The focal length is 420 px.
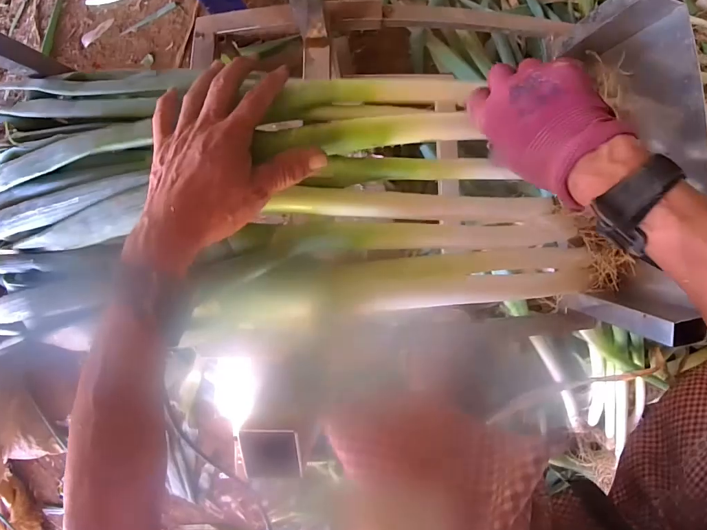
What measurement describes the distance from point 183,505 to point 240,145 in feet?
2.624

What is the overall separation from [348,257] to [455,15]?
26.5 centimetres

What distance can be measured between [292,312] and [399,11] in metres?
0.305

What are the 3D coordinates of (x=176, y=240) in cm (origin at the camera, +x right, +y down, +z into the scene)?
(-11.5, -1.5, 25.3)

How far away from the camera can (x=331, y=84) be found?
0.359 metres

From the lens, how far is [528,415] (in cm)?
65.6

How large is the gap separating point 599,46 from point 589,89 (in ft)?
0.485

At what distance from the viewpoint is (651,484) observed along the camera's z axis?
1.148 ft

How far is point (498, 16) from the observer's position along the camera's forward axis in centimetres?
36.0

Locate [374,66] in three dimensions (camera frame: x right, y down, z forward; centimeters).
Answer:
(2.6, -33.3, 65.3)

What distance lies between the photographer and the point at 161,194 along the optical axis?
0.853 ft

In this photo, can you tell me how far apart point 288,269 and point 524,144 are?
211 millimetres

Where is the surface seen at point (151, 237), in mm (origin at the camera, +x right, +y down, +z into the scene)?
(-129, -17, 246)

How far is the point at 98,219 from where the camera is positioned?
0.310m

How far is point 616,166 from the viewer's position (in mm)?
213

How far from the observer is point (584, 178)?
0.231 m

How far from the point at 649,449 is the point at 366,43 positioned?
73.7cm

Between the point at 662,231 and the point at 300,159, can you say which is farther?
the point at 300,159

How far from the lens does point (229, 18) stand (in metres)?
0.359
